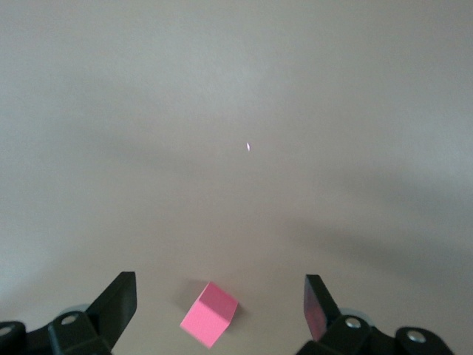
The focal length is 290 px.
lateral delta fingertips to the light pink block at (x=211, y=313)
In centimeters, please.
=> 3.3 to the left
Would the hand remain short of the light pink block at (x=211, y=313) following a 10 cm forward move along its axis? Answer yes or no.
=> Yes
